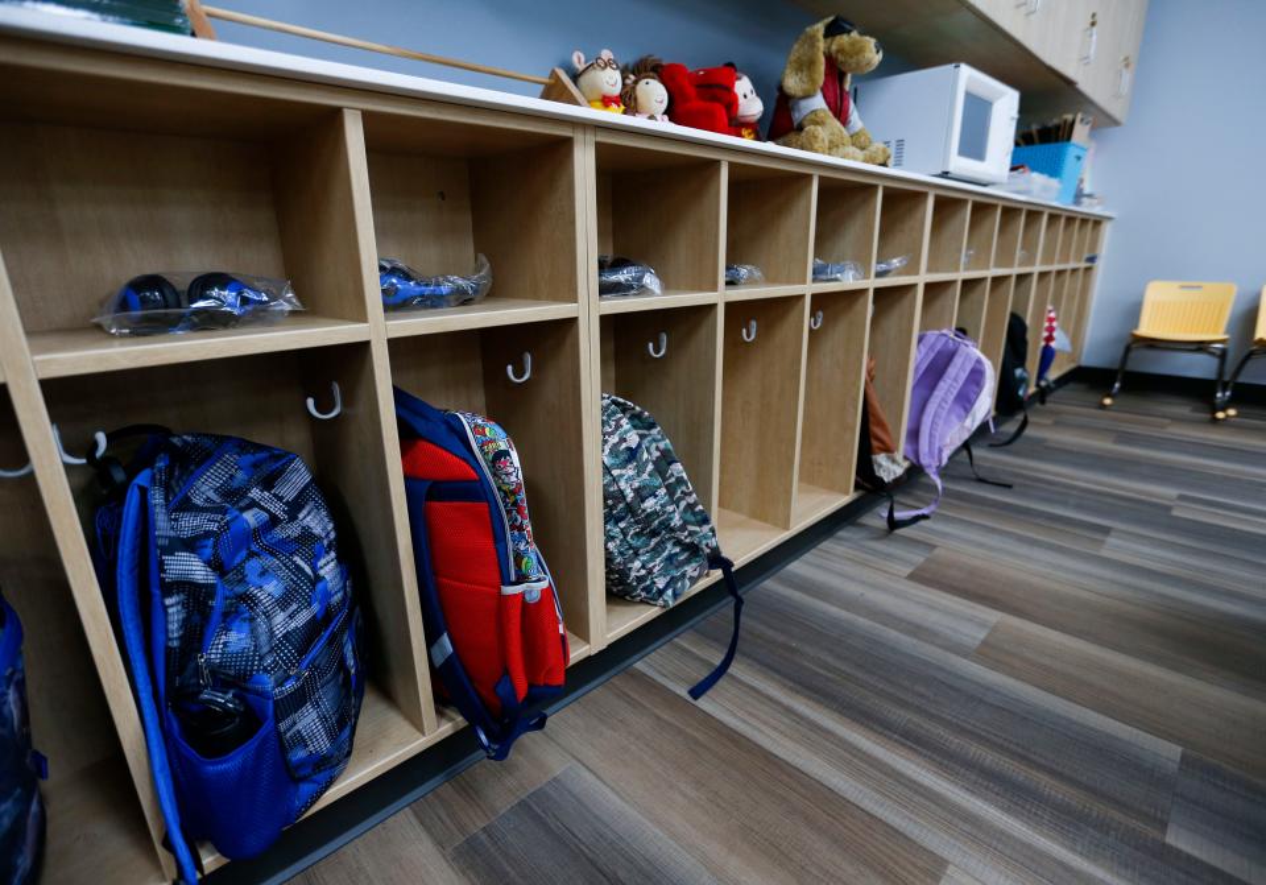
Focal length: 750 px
camera distance the black backpack at pixel (1014, 376) minus the purple backpack at pixel (946, 409) (cm): 57.1
point-to-point distance the plastic bag of headphones at pixel (195, 302)–the red and blue backpack at pixel (480, 573) (cm): 44.1
depth at the red and blue backpack at pixel (480, 573) (cm): 93.3
the plastic bag of headphones at pixel (195, 302) distance from lens (cm): 81.3
further back: the camouflage backpack at pixel (656, 520) or the stuffed doll with hat at pixel (827, 94): stuffed doll with hat
additional distance the spot at (1231, 166) beyond the spot at (161, 606) (cm): 202.1
depth to the spot at (277, 616) (cm): 83.9
line length the camouflage backpack at pixel (656, 520) to the stuffed doll with hat at pixel (827, 94) (cm): 99.1
